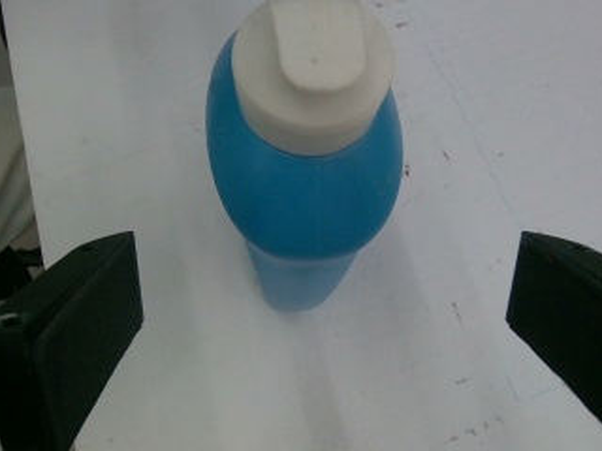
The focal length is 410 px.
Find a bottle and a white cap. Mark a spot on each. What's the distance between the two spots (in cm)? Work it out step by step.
Bottle: pixel (303, 136), depth: about 8.0 cm
White cap: pixel (311, 44), depth: about 7.0 cm
Offset across the image: about 1.4 cm
Depth offset = 8.0 - 7.0 = 1.0 cm
Distance = sqrt(offset across the image^2 + depth offset^2) = sqrt(1.4^2 + 1.0^2) = 1.7 cm
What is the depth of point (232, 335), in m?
0.25
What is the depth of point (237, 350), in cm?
24.7
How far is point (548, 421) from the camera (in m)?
0.24
